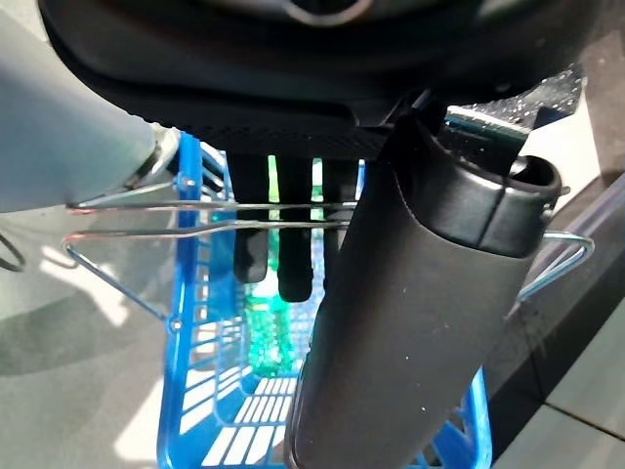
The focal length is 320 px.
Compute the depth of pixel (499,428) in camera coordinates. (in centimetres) About 70.8 centimetres.
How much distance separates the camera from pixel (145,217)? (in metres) About 0.564 metres.
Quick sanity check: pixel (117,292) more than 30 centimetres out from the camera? Yes.
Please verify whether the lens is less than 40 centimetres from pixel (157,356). No.
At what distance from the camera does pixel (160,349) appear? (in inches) About 22.4 inches.
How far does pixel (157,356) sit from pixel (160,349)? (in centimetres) About 1.2 centimetres.
